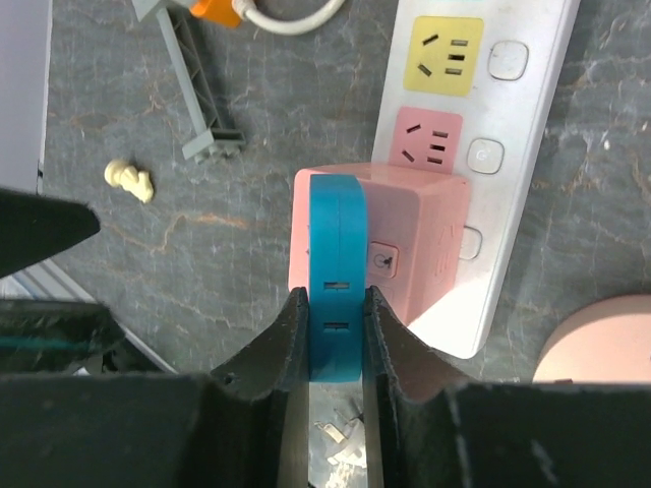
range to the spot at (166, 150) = 37.0 cm
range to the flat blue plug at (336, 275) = 12.4 cm
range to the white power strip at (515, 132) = 19.2 cm
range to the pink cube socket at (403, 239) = 16.1 cm
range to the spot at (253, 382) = 7.3 cm
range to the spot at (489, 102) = 19.5 cm
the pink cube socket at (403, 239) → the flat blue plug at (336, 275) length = 4.6 cm
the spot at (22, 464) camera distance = 3.1 cm
